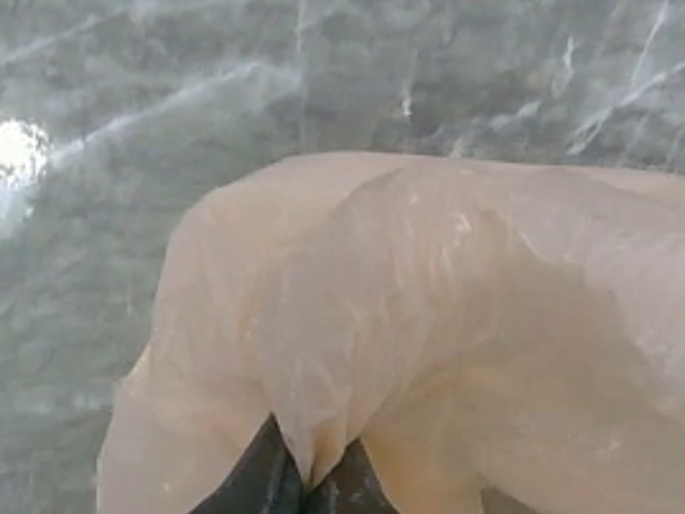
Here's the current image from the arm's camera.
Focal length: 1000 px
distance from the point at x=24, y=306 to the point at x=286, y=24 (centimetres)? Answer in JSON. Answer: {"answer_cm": 11.2}
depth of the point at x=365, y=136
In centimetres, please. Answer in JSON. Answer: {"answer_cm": 30.6}
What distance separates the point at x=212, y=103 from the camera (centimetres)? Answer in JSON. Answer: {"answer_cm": 29.4}
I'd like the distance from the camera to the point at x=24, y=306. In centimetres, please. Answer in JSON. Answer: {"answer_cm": 27.9}
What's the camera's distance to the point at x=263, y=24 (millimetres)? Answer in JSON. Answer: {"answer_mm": 299}
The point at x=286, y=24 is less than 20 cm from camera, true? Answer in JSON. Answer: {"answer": false}
